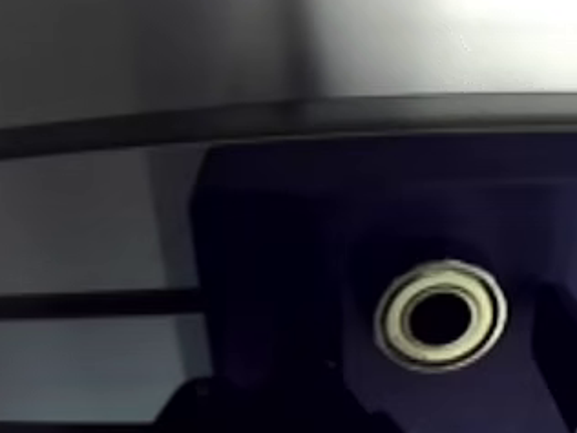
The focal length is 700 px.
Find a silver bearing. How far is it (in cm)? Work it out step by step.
Pixel: (439, 322)
Opposite edges: (375, 316), (506, 316)
Size in the image = 506 - 375 = 131 px
True size: about 3.4 cm
Distance from the camera = focal length * true size / size in the image = 700 * 3.4 / 131 = 18.2 cm
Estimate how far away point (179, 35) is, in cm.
15.5
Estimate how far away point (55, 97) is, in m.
0.161
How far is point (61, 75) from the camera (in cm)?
15.8
